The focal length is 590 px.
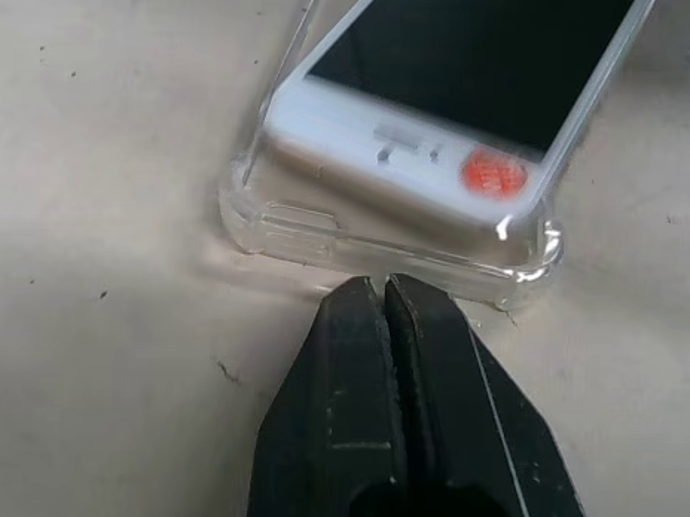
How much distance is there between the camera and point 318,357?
74 millimetres

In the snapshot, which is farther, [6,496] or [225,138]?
[225,138]

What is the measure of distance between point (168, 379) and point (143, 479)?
1.6 cm

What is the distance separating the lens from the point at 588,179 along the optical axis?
0.12 m

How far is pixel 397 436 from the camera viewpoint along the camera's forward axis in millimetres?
61

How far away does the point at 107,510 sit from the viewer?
8.1cm

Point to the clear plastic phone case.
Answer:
(298, 223)

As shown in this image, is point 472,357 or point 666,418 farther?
point 666,418

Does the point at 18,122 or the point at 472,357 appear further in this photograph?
the point at 18,122

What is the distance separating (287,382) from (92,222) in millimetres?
58

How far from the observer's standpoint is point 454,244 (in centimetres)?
10.7

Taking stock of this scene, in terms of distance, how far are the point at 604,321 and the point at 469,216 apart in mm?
30

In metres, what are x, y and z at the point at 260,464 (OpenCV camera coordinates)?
(-0.009, 0.022, 0.061)

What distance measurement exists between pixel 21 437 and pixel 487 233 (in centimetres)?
8.2

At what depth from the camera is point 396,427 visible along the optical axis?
0.203 feet

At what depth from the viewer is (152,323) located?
0.322ft

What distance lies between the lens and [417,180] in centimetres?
10.5

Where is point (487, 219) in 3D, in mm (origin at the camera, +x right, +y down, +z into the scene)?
(25, -7, 103)
